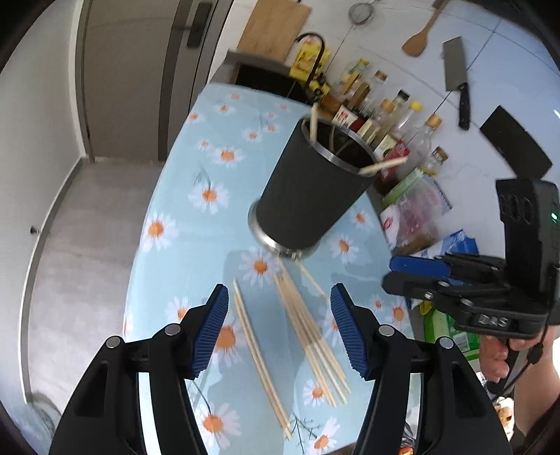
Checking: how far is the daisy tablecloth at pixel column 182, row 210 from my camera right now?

28.1 cm.

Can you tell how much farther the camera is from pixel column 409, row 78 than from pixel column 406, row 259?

About 26.2 cm further away.

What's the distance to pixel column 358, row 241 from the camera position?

Approximately 38.1 cm.

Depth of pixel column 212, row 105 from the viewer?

Its depth is about 46.6 cm.

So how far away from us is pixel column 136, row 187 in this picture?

It's roughly 121.6 cm from the lens.

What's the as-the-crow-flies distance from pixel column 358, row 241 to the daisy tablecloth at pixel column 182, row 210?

30.2 cm

